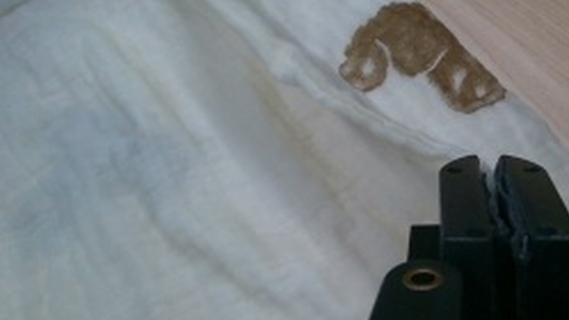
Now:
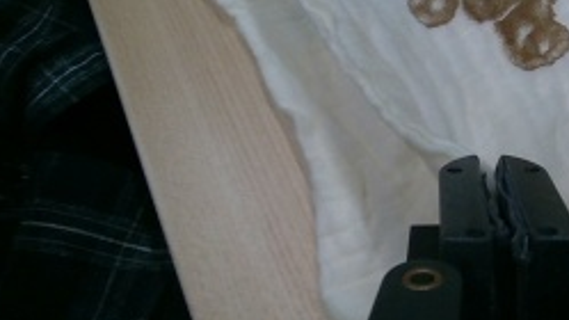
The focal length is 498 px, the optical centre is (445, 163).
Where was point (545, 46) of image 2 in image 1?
moved
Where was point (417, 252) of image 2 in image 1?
on the gripper
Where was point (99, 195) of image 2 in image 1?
out of view
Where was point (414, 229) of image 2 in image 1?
on the gripper
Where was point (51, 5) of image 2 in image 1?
out of view
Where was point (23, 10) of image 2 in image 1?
out of view
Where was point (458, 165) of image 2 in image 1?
on the gripper
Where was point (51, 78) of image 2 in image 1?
out of view
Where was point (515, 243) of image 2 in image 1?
on the gripper
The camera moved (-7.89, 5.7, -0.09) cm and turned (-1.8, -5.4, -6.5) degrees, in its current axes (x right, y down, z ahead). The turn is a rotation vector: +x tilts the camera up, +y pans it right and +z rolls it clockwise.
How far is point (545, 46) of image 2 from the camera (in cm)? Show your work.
In image 1: it moved, so can't triangulate
Estimated depth: about 16.2 cm
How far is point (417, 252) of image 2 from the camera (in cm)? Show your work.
In image 1: it moves with the camera, so can't triangulate
Estimated depth: about 8.3 cm
